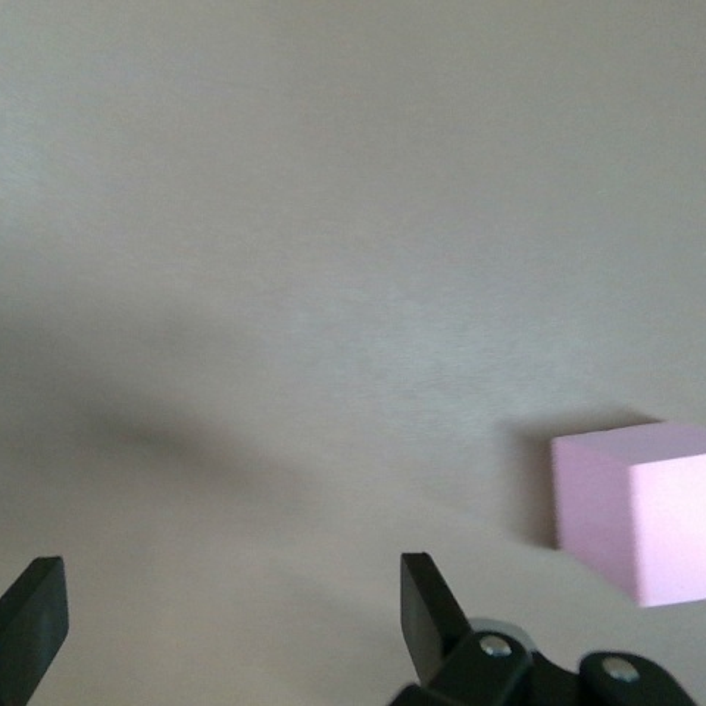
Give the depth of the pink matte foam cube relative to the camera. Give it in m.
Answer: Approximately 0.227 meters
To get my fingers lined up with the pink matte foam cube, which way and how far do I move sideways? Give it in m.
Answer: 0.163 meters to the right
